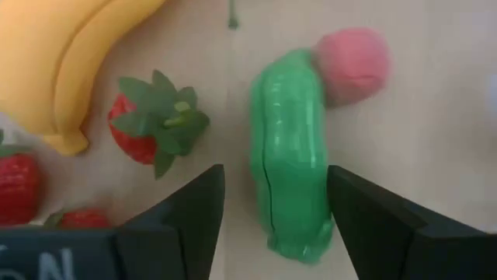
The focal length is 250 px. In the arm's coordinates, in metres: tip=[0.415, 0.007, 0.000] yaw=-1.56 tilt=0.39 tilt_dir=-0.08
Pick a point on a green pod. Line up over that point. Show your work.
Green pod: at (289, 163)
Where the gripper would land: (271, 182)
Error right in the picture ≈ 0.005 m
Error up in the picture ≈ 0.009 m
Picture right, in the arm's axes = (cos(yaw), sin(yaw)) = (cos(-1.56), sin(-1.56)) = (0.011, -1.000)
Picture up, in the arm's axes = (-sin(yaw), cos(yaw)) = (1.000, 0.011)
Move = error right · picture right + error up · picture up = 0.005 · (0.011, -1.000) + 0.009 · (1.000, 0.011) = (0.009, -0.005) m
Target = tip + move = (0.415, 0.007) + (0.009, -0.005) = (0.424, 0.002) m
Length of the move = √(0.009² + (-0.005)²) = 0.010 m
Already lined up (within 0.02 m)? 0.010 < 0.02, so yes
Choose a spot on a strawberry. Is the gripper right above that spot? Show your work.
Strawberry: at (158, 124)
Where the gripper would land: (271, 182)
Error right in the picture ≈ -0.044 m
Error up in the picture ≈ 0.023 m
Picture right, in the arm's axes = (cos(yaw), sin(yaw)) = (cos(-1.56), sin(-1.56)) = (0.011, -1.000)
Picture up, in the arm's axes = (-sin(yaw), cos(yaw)) = (1.000, 0.011)
Move = error right · picture right + error up · picture up = -0.044 · (0.011, -1.000) + 0.023 · (1.000, 0.011) = (0.023, 0.044) m
Target = tip + move = (0.415, 0.007) + (0.023, 0.044) = (0.438, 0.051) m
Length of the move = √(0.023² + 0.044²) = 0.050 m
Lined up (within 0.02 m)? 0.050 ≥ 0.02, so no
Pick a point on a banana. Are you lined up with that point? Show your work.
Banana: at (60, 33)
Where the gripper would land: (271, 182)
Error right in the picture ≈ -0.077 m
Error up in the picture ≈ 0.055 m
Picture right, in the arm's axes = (cos(yaw), sin(yaw)) = (cos(-1.56), sin(-1.56)) = (0.011, -1.000)
Picture up, in the arm's axes = (-sin(yaw), cos(yaw)) = (1.000, 0.011)
Move = error right · picture right + error up · picture up = -0.077 · (0.011, -1.000) + 0.055 · (1.000, 0.011) = (0.054, 0.078) m
Target = tip + move = (0.415, 0.007) + (0.054, 0.078) = (0.469, 0.085) m
Length of the move = √(0.054² + 0.078²) = 0.095 m
Lined up (within 0.02 m)? 0.095 ≥ 0.02, so no
